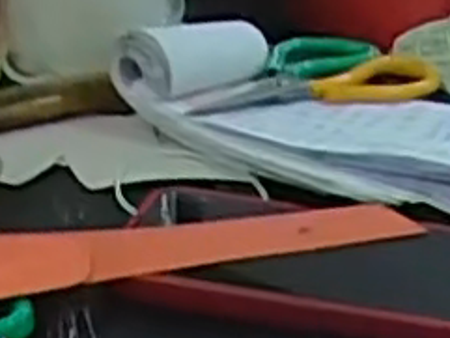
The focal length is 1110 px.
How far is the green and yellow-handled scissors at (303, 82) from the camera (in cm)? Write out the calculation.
Opposite edges: (191, 106), (440, 88)
Physical size across the view ≈ 14.2 cm
Size in the image = √((440 − 191)² + (106 − 88)²) = 250 px
Distance from the camera = focal length × physical size / size in the image = 1110 × 14.2 / 250 = 63.0 cm
